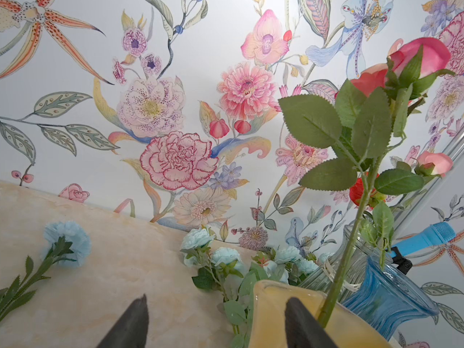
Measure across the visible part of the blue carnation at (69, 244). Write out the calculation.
Physical span ≈ 6.6 cm
Edge pixels: (58, 222), (81, 265)
Span in pixels = √((81 - 58)² + (265 - 222)²) = 49 px
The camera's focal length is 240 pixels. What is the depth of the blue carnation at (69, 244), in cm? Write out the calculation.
Depth = focal length × physical span / span in pixels = 240 × 6.6 / 49 = 32.3 cm
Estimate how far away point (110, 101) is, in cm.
42.4
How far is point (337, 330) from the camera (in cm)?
18.0
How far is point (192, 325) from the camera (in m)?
0.38
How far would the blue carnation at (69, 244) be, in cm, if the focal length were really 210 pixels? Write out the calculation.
Depth = focal length × physical span / span in pixels = 210 × 6.6 / 49 = 28.3 cm
